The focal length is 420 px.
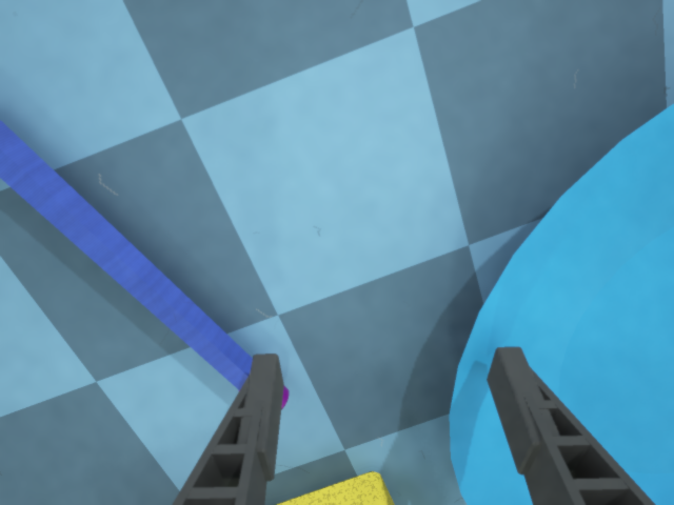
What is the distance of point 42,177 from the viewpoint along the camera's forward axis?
97 mm

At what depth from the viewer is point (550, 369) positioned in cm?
13.5

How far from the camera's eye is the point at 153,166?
0.106 meters

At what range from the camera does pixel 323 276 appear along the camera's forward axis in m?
0.122

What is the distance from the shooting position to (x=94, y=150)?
0.103 m

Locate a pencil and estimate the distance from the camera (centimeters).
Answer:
[119, 258], 10.4 centimeters

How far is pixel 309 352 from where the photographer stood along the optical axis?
0.432 feet

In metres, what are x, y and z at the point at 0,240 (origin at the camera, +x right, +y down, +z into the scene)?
(-0.087, -0.003, 0.110)

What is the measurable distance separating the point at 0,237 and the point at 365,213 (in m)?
0.095

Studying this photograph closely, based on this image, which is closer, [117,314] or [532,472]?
[532,472]

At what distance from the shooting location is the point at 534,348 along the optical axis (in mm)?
126

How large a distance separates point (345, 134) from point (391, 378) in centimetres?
7.9

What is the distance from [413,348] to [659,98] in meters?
0.096

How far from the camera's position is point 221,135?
0.344ft

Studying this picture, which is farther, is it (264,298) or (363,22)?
(264,298)

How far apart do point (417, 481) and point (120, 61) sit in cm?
16.4

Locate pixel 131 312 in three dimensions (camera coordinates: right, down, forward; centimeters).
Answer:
(-5.9, 1.7, 12.1)
